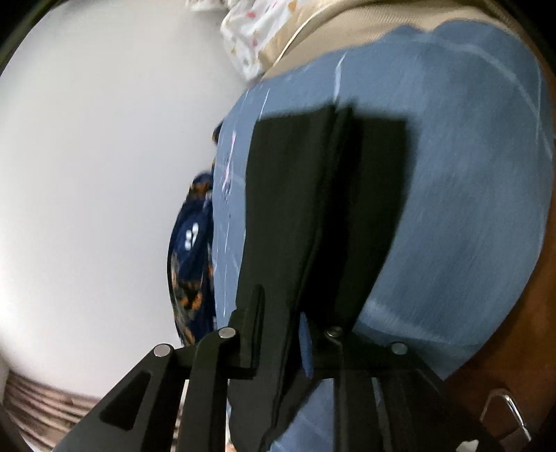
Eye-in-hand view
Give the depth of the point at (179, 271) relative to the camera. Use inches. roughly 23.0 inches
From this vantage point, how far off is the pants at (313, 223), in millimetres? roughly 91 millimetres
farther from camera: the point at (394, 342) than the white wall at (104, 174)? no
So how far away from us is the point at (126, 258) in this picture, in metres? roughly 0.628 metres
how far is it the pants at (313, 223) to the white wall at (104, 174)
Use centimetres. roughly 72.8 centimetres
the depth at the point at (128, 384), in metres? roughly 0.043 metres
